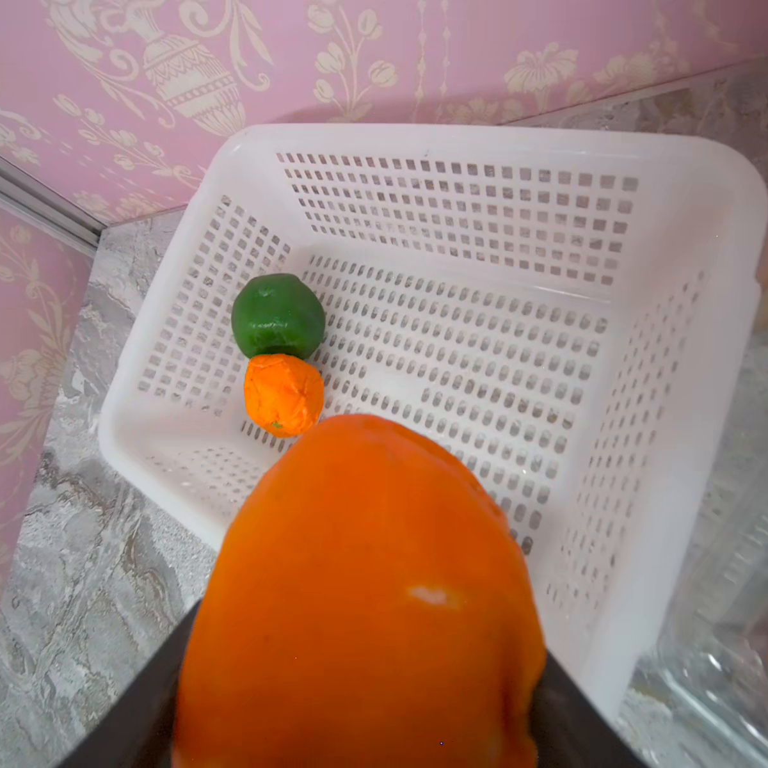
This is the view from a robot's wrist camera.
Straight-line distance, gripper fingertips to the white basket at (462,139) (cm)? About 25.0 cm
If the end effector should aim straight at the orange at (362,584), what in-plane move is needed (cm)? Right: 0.2 cm / up: 3.0 cm
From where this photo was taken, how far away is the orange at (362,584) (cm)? About 6.8 cm
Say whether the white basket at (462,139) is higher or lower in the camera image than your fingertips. Higher
